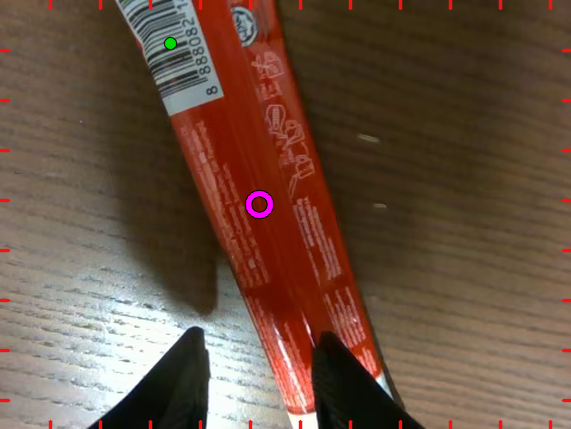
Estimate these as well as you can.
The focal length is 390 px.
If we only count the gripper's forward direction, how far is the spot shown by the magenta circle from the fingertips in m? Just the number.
0.009
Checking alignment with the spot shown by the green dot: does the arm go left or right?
left
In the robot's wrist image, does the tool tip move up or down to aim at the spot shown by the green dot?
up
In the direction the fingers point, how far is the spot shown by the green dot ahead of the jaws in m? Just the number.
0.015
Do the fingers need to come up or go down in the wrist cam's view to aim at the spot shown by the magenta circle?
up
